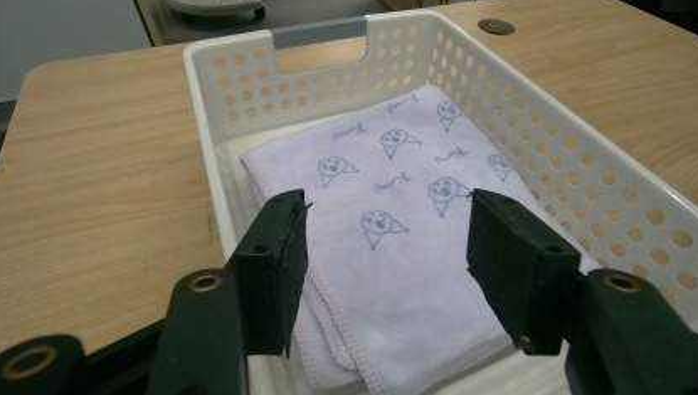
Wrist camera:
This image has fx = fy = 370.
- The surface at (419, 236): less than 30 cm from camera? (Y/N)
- Y
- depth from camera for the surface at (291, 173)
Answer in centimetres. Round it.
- 25 cm
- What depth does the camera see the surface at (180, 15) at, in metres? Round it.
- 1.74 m
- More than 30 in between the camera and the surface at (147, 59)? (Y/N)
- N
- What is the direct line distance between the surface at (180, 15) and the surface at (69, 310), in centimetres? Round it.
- 191 cm
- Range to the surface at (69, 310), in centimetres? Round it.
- 21 cm
